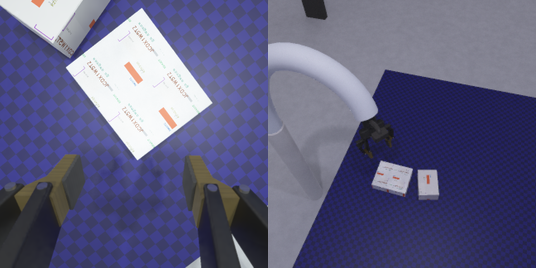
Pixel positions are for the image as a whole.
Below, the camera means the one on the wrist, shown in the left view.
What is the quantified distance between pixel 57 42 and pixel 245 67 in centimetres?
20.9

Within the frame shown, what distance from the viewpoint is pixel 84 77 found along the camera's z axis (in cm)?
19.7

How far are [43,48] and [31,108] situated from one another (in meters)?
0.071

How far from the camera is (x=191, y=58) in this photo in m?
0.217

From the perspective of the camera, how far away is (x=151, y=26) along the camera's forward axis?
7.47 inches

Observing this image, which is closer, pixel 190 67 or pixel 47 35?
pixel 47 35

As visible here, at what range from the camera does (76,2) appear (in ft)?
0.600

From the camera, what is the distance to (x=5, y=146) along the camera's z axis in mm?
238

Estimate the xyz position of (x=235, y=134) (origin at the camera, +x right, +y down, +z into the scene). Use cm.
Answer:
(12.4, 0.1, 21.7)

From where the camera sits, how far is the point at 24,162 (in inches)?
9.34

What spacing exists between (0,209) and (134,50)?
0.555ft

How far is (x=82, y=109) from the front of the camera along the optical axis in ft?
0.752

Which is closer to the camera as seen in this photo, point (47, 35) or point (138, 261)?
point (47, 35)

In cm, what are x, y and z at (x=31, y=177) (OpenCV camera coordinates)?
(-12.3, 5.2, 23.7)

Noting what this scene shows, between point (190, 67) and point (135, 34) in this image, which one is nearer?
point (135, 34)

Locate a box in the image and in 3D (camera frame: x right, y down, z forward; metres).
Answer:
(139, 84), at (0.006, -0.051, 0.193)

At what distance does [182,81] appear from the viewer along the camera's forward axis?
7.47 inches
